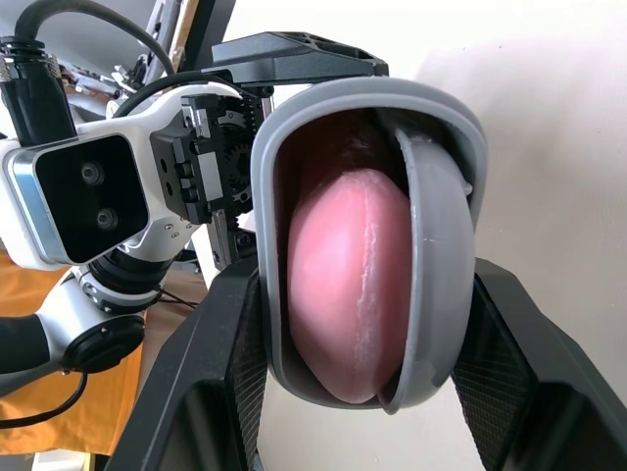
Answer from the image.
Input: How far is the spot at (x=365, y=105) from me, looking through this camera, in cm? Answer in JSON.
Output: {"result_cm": 6.1}
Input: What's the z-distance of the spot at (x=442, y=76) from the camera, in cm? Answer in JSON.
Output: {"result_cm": 18.4}
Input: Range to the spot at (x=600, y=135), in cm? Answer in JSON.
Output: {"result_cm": 11.5}
